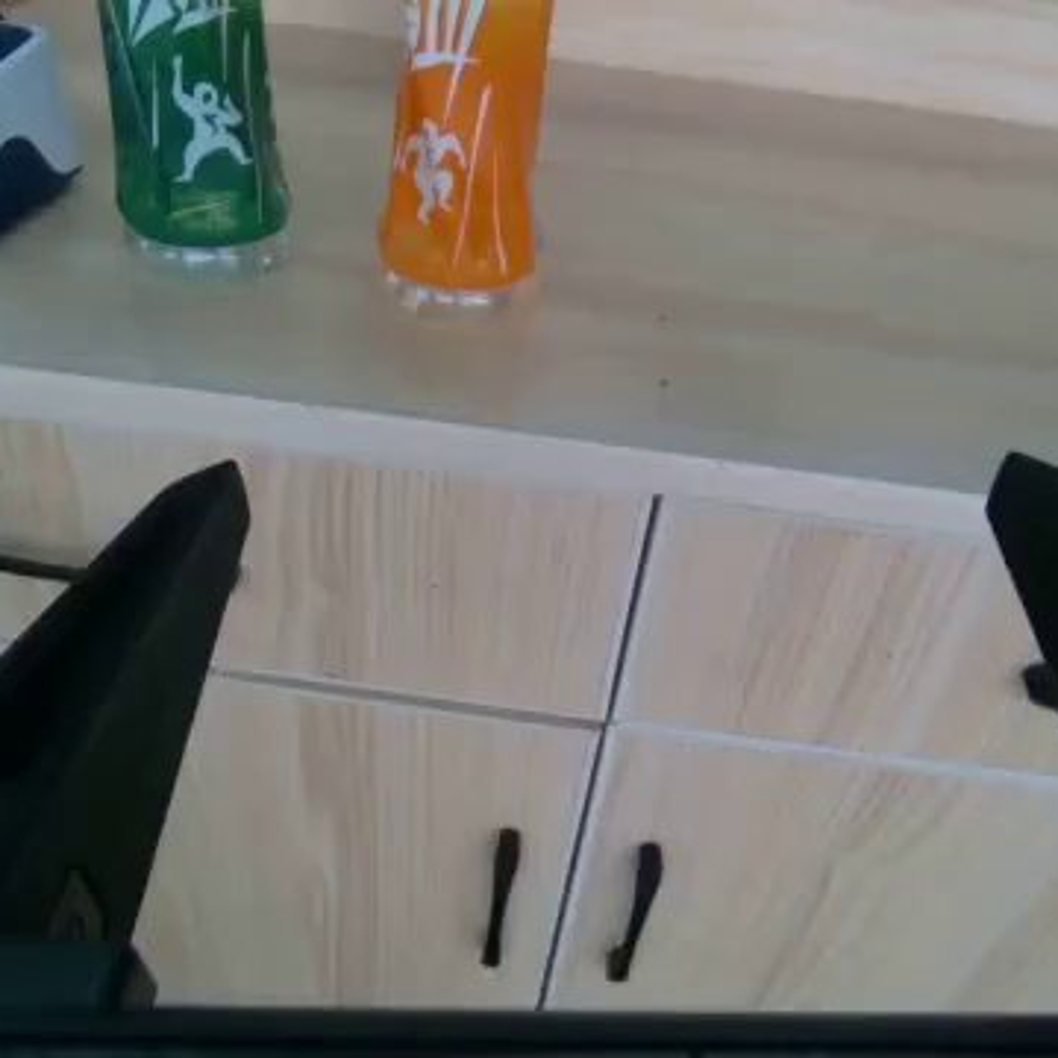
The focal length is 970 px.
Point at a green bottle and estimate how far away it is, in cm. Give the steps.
Pixel: (201, 195)
Edge pixels: (115, 141), (270, 126)
Size in the image = sqrt((270 - 115)**2 + (141 - 126)**2) = 156 px
Real size ~ 5.9 cm
Distance from the camera = focal length * real size / size in the image = 970 * 5.9 / 156 = 36.7 cm
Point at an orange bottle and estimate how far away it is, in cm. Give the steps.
Pixel: (456, 221)
Edge pixels: (395, 146), (532, 156)
Size in the image = sqrt((532 - 395)**2 + (156 - 146)**2) = 137 px
Real size ~ 5.1 cm
Distance from the camera = focal length * real size / size in the image = 970 * 5.1 / 137 = 36.1 cm
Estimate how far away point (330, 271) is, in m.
0.428
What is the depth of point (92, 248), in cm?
42.5
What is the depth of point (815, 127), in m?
0.627
